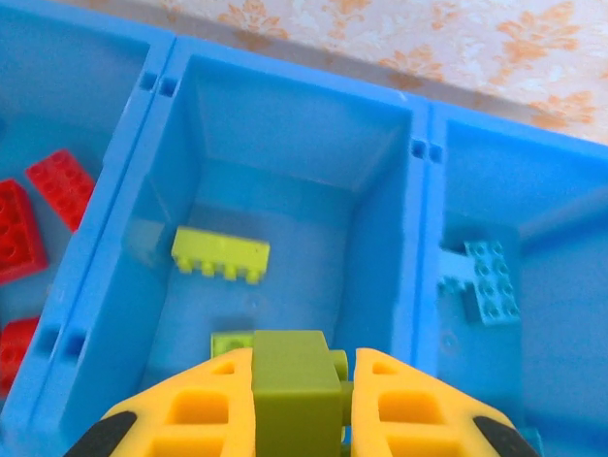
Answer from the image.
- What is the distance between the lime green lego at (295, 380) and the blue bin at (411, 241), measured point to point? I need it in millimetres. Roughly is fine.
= 136
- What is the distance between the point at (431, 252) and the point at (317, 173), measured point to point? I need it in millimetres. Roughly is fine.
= 135
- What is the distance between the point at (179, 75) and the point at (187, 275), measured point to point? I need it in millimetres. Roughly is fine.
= 140
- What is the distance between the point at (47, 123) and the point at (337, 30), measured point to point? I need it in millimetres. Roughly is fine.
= 242
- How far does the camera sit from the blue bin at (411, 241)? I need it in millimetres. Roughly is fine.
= 196
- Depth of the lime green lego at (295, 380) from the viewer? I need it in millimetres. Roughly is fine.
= 75
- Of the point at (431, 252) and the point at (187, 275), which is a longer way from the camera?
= point at (187, 275)
